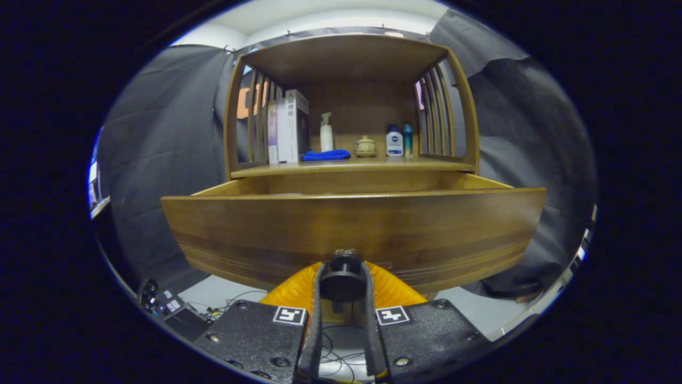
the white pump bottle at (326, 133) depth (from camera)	0.566 metres
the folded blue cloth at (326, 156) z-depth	0.493 metres
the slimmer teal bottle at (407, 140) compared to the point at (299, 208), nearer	the point at (299, 208)
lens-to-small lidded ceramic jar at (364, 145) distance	0.548 metres
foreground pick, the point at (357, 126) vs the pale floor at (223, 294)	the point at (357, 126)
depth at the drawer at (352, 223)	0.150 metres
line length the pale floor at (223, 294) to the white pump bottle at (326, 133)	1.181 metres
